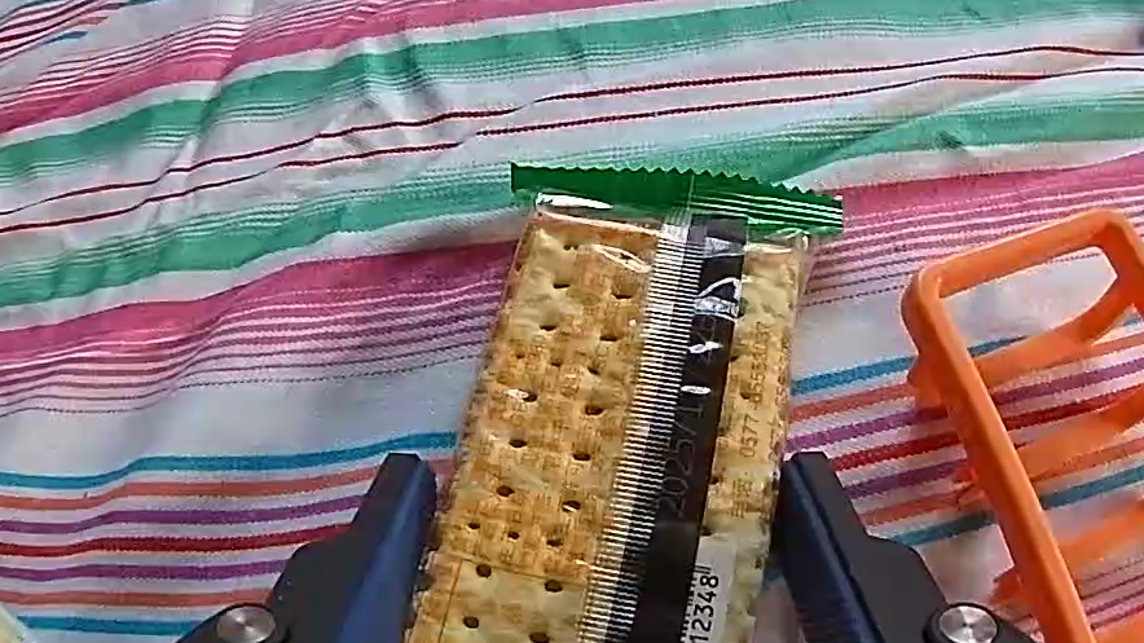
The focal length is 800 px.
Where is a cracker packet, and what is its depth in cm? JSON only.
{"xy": [601, 536], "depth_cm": 10.2}
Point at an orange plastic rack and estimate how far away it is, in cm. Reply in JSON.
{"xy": [953, 378], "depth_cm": 10.8}
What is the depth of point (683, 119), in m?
0.166
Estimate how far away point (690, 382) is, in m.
0.115
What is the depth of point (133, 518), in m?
0.124
